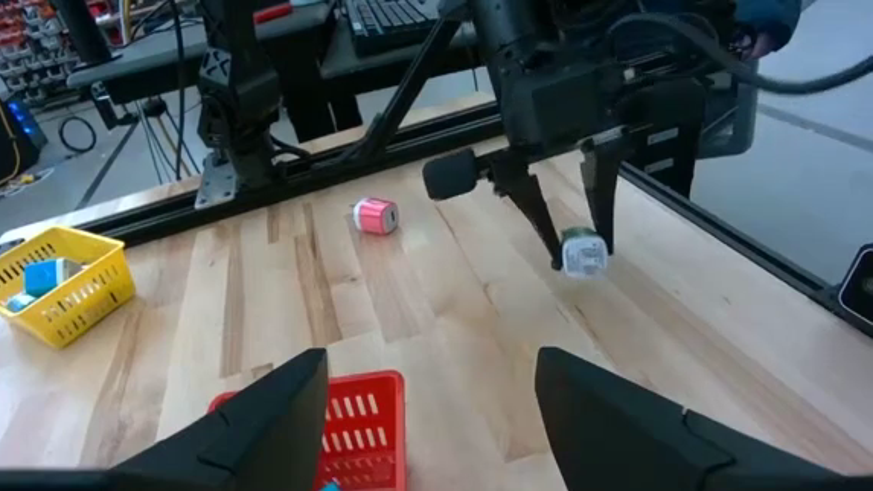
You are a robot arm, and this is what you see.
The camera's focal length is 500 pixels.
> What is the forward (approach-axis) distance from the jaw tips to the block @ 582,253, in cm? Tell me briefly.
22.5cm ahead.
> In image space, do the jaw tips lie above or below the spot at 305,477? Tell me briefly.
The jaw tips appear above the spot at 305,477 in the shot.
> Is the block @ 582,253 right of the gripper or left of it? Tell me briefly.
My answer: right.
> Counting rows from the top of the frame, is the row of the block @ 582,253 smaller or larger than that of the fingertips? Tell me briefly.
The row number is smaller for the block @ 582,253.
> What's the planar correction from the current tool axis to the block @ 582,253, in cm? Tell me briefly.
The gripper should go 12.0cm right and 4.3cm down.
